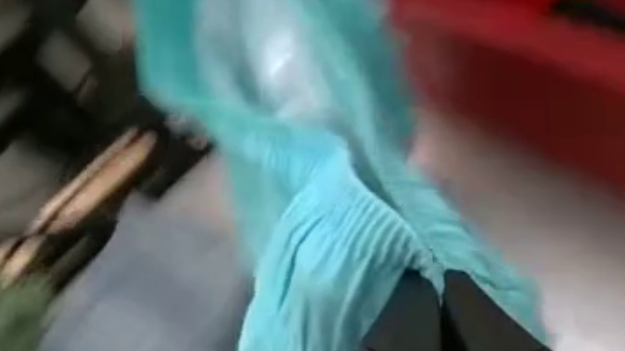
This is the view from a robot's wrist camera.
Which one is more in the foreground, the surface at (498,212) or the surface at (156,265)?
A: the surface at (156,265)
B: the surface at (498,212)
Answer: B
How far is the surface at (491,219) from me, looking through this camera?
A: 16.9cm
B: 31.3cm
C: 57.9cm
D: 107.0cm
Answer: C
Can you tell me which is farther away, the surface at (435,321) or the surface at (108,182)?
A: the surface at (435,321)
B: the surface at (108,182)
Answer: B
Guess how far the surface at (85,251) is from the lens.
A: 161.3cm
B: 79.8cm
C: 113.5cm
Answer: B
